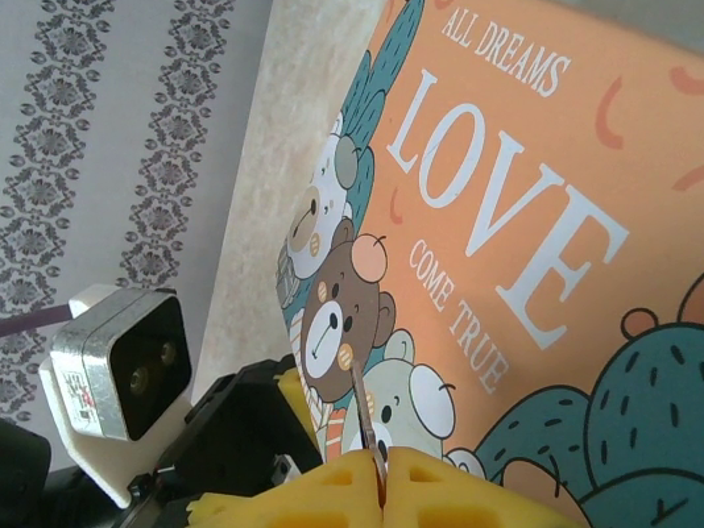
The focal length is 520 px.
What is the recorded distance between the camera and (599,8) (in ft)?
0.609

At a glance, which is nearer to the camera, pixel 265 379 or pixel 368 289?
pixel 368 289

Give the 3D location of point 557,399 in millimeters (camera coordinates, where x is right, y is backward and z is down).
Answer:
(33, -81, 22)

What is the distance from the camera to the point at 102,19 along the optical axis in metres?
0.635

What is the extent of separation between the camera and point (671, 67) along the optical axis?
0.252 feet

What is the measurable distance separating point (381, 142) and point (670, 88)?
8.9cm

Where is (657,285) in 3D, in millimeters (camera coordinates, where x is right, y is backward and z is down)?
(43, -71, 3)

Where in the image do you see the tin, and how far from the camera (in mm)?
[546, 225], 91 mm

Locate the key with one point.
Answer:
[365, 411]

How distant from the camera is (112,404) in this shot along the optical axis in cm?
17.0

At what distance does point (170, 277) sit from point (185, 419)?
50.0cm

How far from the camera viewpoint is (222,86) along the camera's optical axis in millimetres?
701

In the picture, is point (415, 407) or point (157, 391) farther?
point (157, 391)

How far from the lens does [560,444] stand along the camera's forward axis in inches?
3.12

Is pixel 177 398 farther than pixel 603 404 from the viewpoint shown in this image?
Yes

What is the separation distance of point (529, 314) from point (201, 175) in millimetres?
662

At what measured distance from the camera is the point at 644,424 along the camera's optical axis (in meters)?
0.068

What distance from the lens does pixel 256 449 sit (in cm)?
23.4
